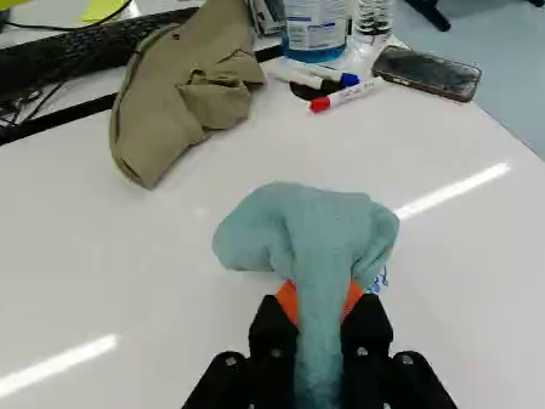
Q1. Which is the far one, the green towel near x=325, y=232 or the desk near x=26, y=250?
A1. the desk

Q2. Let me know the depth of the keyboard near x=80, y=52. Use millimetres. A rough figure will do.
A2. 526 millimeters

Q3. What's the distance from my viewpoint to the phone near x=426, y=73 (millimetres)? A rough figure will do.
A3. 445 millimeters

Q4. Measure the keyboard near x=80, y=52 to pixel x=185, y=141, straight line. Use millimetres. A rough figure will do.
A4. 268 millimeters

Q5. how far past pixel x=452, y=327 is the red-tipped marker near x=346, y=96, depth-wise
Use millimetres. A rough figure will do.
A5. 191 millimeters

